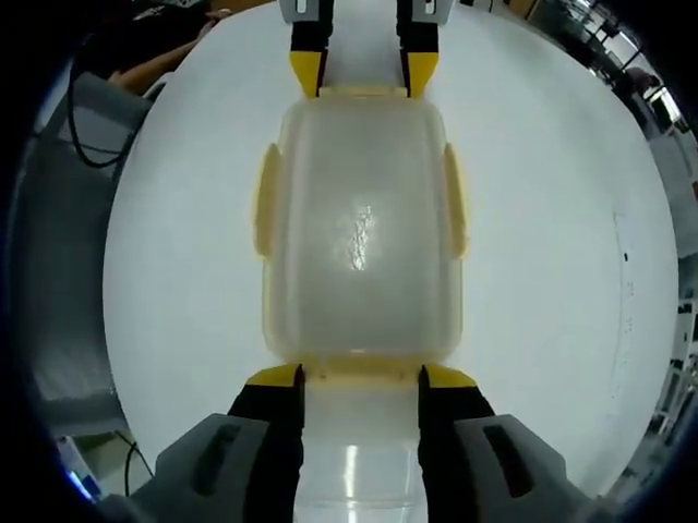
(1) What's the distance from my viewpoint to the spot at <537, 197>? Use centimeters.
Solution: 13.4 cm
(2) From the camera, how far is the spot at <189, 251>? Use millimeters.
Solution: 132 mm
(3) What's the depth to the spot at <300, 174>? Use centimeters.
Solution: 13.1 cm
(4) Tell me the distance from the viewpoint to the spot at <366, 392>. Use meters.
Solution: 0.121 m
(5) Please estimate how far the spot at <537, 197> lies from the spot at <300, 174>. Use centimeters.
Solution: 17.3 cm
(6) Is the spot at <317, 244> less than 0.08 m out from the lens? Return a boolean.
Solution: false
